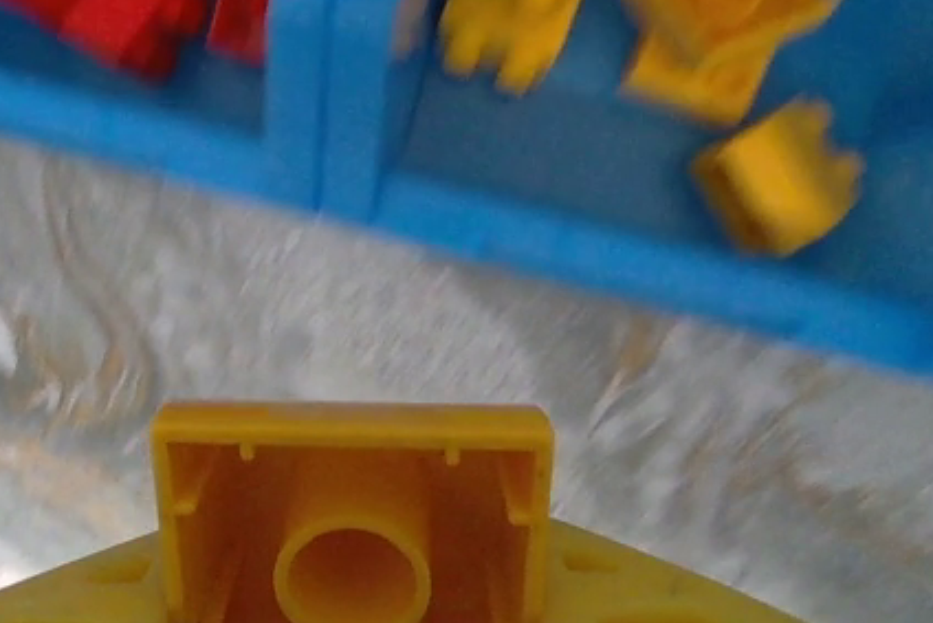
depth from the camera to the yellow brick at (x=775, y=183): About 21.4 cm
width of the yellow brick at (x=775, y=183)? About 3.5 cm
